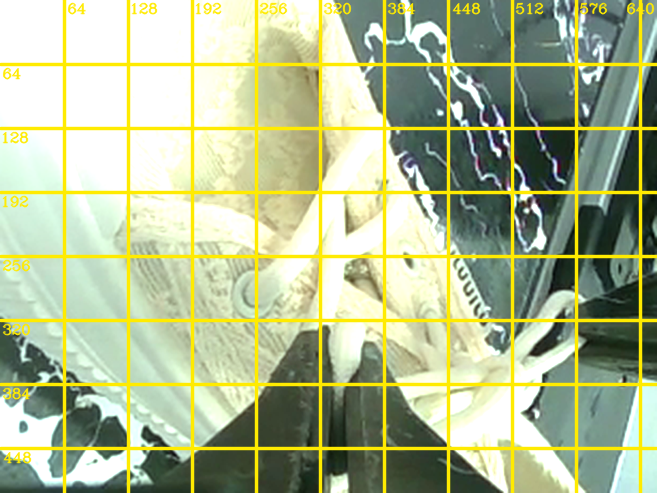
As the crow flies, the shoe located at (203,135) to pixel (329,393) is 7 centimetres.
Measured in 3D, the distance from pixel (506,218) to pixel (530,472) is 18 centimetres.
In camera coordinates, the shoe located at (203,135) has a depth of 17 centimetres.
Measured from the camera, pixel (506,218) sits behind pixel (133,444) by 16 centimetres.
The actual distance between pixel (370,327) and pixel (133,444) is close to 7 centimetres.
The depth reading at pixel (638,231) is 47 centimetres.
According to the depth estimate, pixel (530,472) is 20 centimetres from the camera.
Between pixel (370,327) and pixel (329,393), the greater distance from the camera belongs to pixel (370,327).
